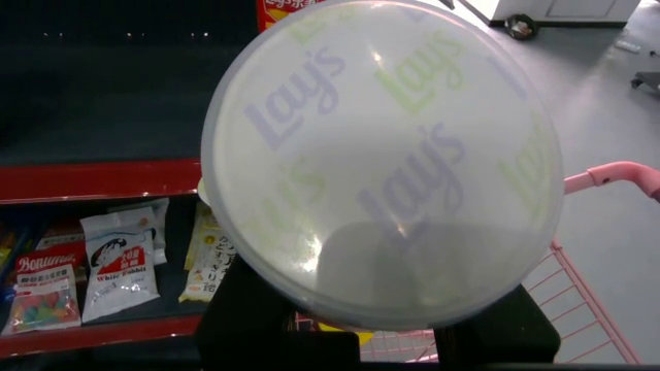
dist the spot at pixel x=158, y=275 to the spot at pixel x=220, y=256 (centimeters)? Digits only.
12.8
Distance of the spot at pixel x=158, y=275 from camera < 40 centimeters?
No
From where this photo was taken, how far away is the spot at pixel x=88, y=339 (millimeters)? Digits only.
638
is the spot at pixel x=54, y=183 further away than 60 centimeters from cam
No
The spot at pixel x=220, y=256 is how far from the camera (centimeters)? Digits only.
68.6
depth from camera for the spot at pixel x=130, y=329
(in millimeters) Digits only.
638
